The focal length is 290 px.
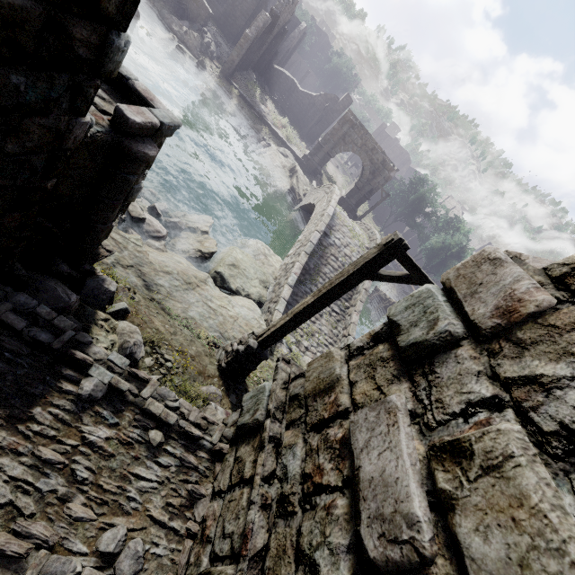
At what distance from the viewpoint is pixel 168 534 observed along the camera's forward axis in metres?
3.05

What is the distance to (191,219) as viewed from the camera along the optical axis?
1150cm

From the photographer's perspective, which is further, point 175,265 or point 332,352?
point 175,265

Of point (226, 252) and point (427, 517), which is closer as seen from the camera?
point (427, 517)

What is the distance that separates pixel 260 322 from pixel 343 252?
7608 millimetres

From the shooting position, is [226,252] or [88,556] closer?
[88,556]

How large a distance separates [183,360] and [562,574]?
556cm

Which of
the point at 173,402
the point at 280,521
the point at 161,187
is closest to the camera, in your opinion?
the point at 280,521

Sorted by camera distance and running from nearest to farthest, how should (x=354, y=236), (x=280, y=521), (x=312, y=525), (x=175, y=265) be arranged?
(x=312, y=525) < (x=280, y=521) < (x=175, y=265) < (x=354, y=236)

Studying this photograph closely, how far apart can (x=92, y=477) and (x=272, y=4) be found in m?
52.7

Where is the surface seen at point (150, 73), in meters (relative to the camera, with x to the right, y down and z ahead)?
(-9.13, -14.28, 19.16)

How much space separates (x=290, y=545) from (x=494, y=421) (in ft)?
5.95

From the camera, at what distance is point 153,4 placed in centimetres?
2242

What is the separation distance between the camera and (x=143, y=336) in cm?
523

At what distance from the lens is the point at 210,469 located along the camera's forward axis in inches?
145

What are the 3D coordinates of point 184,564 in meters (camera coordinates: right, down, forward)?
(-1.06, 2.87, 2.97)

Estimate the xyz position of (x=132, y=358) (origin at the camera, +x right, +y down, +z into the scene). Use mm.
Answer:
(-2476, 1127, 4594)

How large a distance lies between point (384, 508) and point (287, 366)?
7.18 feet

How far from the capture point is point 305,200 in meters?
21.9

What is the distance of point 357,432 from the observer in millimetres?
2404

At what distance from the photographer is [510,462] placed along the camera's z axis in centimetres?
155

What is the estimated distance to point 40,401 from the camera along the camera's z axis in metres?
2.92

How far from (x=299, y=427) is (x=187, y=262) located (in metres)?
7.26
